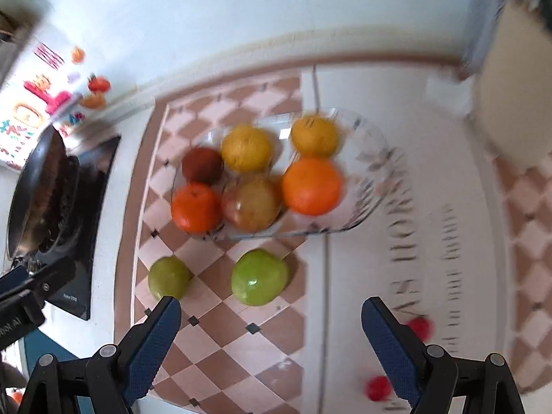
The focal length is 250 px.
Input: Looking at the picture, what's the actual width of the orange at 311,184?
Output: 0.061 metres
Input: I'm wondering how far the lemon at 313,133 is from the small red fruit at 379,388.
Output: 0.274 metres
Input: Can you tell how far the lemon at 313,133 is from the camera?
Output: 0.242 metres
